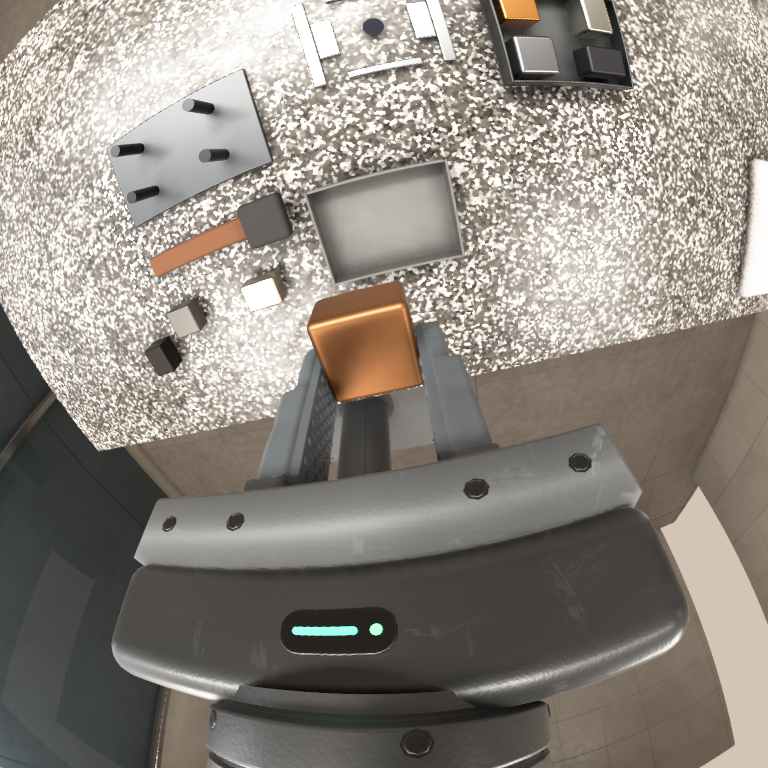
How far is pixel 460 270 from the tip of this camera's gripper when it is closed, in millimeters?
292

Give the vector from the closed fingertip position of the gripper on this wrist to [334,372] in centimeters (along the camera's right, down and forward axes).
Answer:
(-1.5, 0.9, -2.0)

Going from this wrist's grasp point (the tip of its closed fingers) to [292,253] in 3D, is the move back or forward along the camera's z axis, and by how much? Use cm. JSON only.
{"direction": "forward", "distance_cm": 22.9}

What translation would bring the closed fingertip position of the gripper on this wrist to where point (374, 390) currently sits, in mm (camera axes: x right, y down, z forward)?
(0, 16, -14)

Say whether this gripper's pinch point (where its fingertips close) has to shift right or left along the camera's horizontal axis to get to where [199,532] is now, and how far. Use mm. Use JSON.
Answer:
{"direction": "left", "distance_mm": 37}

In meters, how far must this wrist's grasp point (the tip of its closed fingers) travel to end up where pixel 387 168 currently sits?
0.279

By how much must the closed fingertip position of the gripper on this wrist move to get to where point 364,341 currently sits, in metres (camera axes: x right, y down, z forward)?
(-0.003, -0.002, -0.027)

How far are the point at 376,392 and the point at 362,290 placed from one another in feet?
0.135

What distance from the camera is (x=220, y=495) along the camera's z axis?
0.246 ft

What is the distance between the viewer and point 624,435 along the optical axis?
72.90 inches

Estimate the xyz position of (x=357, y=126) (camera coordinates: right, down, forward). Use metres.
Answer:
(-0.028, -0.269, 0.300)

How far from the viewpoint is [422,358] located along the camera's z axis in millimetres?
124

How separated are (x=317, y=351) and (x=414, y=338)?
36mm

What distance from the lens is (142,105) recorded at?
0.821ft

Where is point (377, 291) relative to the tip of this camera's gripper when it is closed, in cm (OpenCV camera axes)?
(0.1, -2.2, -2.2)

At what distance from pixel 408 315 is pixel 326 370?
0.124 feet

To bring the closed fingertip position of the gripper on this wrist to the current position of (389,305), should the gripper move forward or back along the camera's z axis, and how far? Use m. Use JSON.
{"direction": "back", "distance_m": 0.034}

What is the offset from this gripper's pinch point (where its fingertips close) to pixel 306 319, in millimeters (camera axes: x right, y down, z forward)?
(-95, -69, 282)

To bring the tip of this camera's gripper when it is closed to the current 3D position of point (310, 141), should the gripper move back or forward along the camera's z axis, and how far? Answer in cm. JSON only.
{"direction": "forward", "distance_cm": 15.3}

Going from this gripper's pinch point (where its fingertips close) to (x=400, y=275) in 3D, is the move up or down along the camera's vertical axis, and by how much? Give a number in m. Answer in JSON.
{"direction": "up", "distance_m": 0.115}
